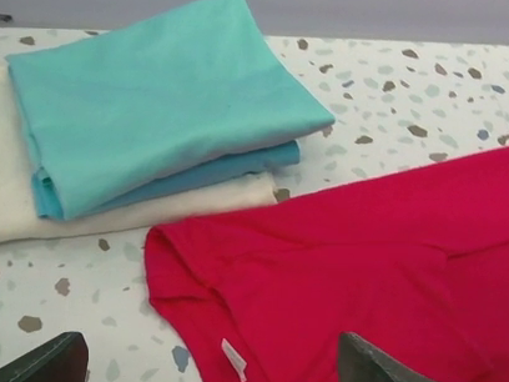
Question: From the wrist camera, does the folded teal t-shirt at pixel <155, 90> show up left or right of the gripper?
Answer: left

